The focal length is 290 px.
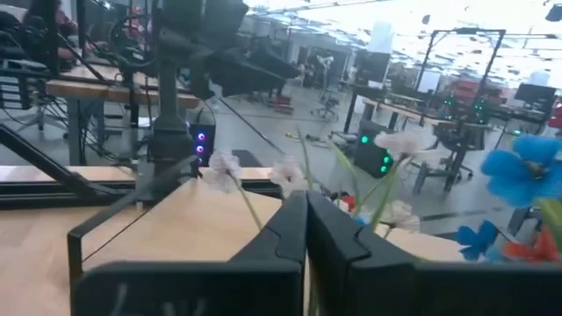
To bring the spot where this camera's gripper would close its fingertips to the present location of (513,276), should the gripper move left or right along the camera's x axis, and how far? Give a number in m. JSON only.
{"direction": "right", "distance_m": 0.018}

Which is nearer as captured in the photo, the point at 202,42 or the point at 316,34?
the point at 202,42

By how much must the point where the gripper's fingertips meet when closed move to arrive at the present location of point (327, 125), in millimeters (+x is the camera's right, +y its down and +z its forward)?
(783, -560, 4723)

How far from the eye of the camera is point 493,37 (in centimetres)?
338.6

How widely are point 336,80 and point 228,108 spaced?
1.860 m

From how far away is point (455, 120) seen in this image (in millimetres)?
3442

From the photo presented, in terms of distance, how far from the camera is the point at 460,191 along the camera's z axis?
3.581 m

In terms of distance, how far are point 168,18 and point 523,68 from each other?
4365 millimetres

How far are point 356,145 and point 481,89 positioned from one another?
1.656m

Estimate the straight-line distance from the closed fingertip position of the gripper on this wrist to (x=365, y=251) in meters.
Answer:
0.047

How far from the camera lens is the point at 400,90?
13.293 feet

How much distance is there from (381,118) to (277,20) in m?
2.475

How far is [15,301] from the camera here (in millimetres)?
332

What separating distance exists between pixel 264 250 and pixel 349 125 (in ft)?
15.643

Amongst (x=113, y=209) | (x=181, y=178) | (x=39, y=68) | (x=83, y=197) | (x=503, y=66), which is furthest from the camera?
(x=503, y=66)

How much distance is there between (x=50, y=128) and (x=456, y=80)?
4.634 meters

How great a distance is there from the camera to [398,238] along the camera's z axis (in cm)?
36.2

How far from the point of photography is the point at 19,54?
1.423 meters

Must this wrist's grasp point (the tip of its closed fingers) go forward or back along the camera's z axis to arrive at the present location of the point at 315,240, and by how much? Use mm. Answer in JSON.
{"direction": "back", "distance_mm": 19}

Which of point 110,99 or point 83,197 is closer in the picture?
point 83,197

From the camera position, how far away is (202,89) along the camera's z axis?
37.4 cm

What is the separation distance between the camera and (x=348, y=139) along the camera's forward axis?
4.344 meters

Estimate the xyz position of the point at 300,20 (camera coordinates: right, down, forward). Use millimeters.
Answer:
(339, -2260, 4695)

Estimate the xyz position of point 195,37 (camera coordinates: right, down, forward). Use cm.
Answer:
(-12.2, -17.2, 40.6)

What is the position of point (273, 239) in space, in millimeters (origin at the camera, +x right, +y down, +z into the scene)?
(-2, 20, 68)

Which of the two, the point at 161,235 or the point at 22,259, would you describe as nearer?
the point at 161,235

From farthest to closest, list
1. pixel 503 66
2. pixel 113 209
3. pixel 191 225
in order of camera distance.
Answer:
pixel 503 66 → pixel 191 225 → pixel 113 209
